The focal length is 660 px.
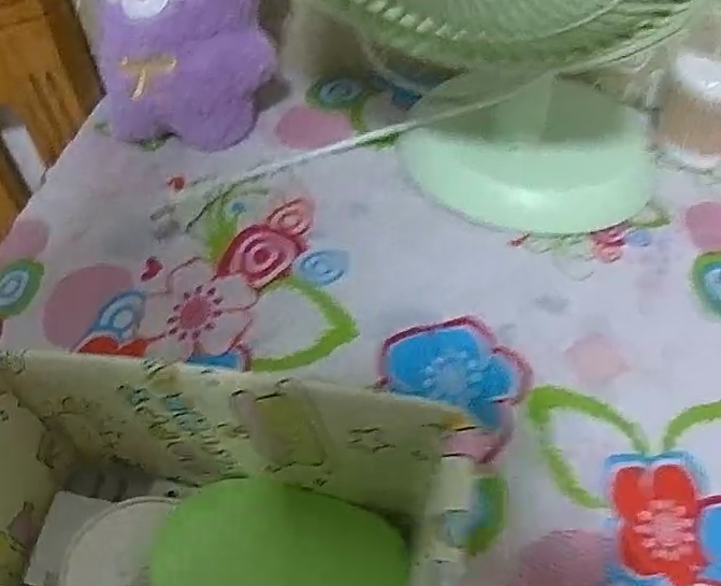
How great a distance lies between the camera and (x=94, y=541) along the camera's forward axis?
22.4 centimetres

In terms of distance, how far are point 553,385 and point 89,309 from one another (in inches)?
10.64

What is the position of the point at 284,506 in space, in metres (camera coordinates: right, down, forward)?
(-0.029, 0.079, 0.236)

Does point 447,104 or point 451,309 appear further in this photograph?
point 447,104

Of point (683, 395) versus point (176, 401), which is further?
point (683, 395)

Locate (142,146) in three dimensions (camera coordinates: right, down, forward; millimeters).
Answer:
(-166, -121, 491)

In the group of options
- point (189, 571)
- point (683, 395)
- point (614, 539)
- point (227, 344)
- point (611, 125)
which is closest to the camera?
point (189, 571)

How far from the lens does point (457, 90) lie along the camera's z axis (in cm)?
45.8

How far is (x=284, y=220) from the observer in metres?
0.416

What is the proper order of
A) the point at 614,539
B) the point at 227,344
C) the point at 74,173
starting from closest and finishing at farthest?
the point at 614,539, the point at 227,344, the point at 74,173

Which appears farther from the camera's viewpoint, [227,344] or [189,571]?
[227,344]

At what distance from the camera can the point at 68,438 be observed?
0.268 meters

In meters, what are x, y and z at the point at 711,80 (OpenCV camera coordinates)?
(0.231, -0.159, 0.391)

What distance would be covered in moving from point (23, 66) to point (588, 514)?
0.540 m

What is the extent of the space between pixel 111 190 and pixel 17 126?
0.816 feet

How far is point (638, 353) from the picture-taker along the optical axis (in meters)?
0.332

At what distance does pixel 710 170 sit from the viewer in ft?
1.440

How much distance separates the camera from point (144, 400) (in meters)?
0.230

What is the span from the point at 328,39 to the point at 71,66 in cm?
21.3

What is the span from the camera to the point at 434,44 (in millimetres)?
302

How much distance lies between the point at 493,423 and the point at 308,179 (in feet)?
0.705

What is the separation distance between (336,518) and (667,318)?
0.742 ft

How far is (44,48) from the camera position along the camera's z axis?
483mm
